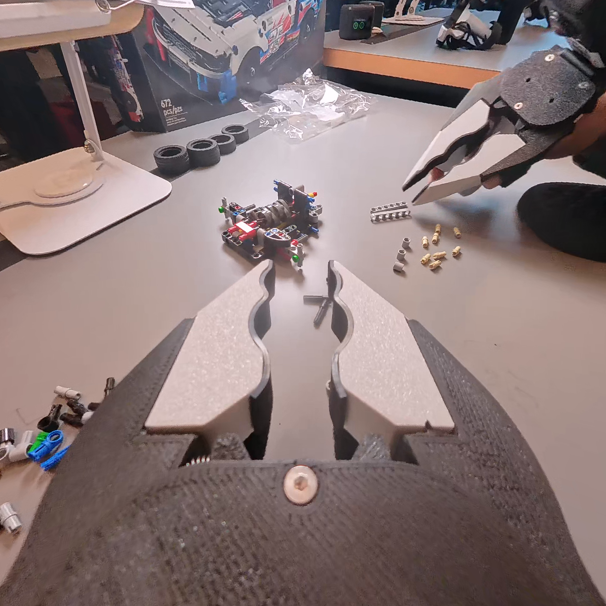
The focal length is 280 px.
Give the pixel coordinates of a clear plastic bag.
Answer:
(309,109)

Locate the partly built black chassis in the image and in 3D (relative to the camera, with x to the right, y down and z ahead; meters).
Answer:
(268, 223), at (-0.034, -0.078, 0.273)

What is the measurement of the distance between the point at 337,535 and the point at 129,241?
0.322 metres

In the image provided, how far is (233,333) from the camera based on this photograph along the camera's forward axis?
89mm

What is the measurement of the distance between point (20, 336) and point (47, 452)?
107mm

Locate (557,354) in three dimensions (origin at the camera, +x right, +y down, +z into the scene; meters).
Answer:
(0.189, 0.038, 0.213)

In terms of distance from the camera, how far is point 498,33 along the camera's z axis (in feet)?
1.911

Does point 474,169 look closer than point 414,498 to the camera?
No

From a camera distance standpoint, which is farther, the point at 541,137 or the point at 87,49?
the point at 87,49

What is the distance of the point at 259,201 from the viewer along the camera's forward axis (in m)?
0.338

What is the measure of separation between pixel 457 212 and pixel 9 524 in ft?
1.407

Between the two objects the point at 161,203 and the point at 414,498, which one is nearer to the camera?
the point at 414,498

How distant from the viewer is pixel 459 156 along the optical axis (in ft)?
0.994

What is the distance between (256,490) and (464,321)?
22.8cm

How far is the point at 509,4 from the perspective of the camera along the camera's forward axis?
0.608 m

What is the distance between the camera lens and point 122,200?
0.331 meters

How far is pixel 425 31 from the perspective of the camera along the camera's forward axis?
79.0 cm

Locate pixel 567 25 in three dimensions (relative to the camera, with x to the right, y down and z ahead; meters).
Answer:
(0.176, -0.186, 0.182)

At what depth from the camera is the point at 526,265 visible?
0.271m
